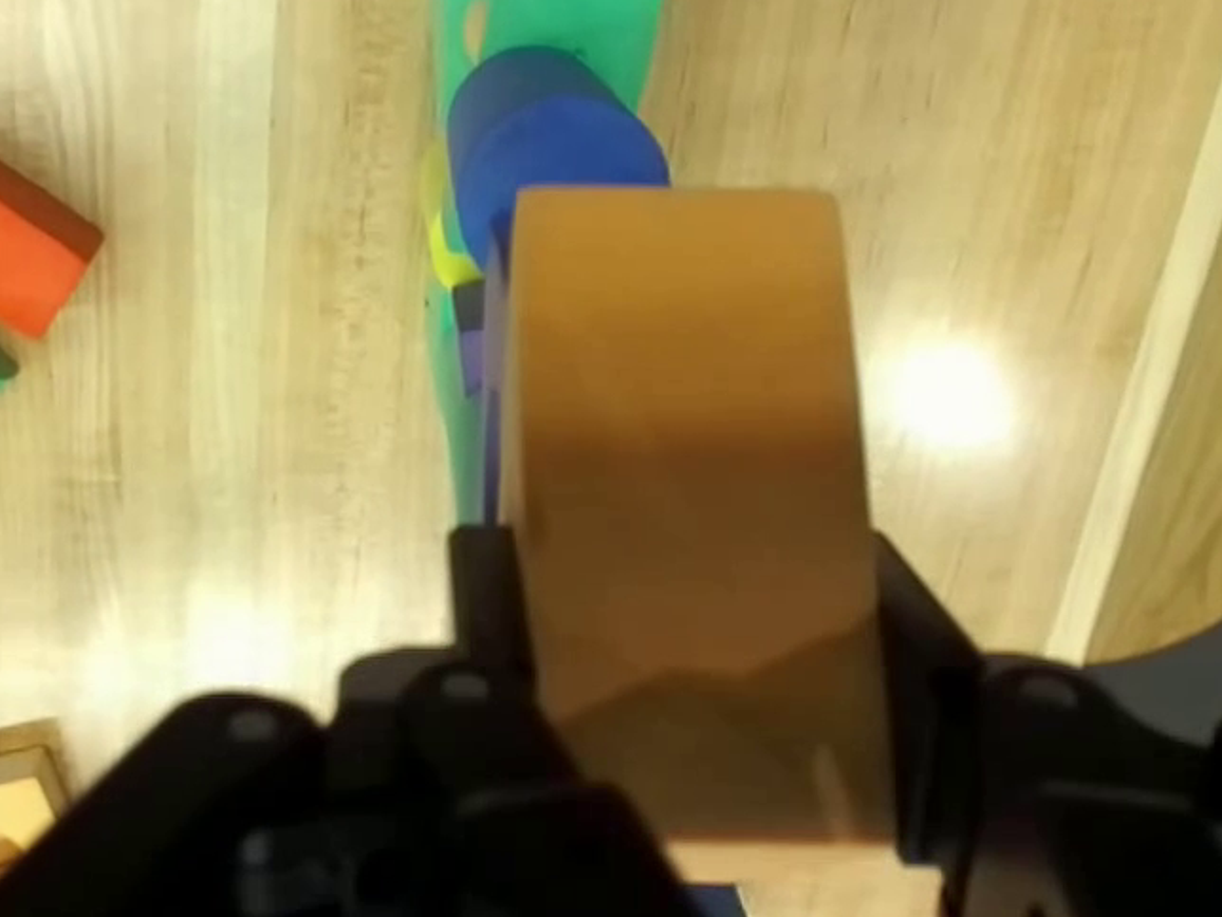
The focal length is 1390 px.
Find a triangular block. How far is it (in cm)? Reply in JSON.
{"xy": [684, 393], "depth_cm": 15.8}
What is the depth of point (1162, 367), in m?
0.563
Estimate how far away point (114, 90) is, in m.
0.486
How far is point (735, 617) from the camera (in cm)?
14.7
